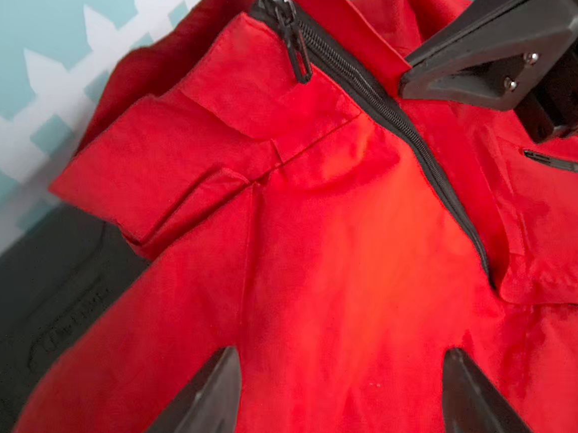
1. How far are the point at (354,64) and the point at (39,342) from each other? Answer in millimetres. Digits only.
295
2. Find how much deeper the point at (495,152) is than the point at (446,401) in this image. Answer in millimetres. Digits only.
247
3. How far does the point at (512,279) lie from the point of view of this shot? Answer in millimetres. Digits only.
292
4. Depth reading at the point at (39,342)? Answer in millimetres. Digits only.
290
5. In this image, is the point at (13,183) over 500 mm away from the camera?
no
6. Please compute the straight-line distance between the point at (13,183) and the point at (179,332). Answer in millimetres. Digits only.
252
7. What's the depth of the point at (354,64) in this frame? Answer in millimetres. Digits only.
152
